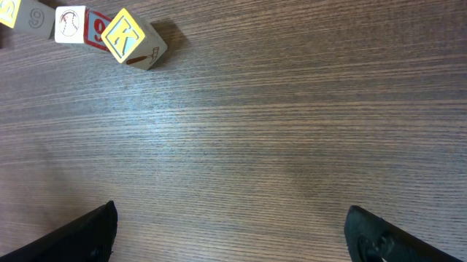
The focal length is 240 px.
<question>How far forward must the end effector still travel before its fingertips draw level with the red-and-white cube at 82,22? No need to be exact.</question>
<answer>13 cm</answer>
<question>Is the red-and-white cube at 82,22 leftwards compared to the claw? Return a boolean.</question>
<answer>true</answer>
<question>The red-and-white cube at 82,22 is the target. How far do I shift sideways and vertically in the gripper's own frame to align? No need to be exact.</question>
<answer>left 12 cm, then up 7 cm</answer>
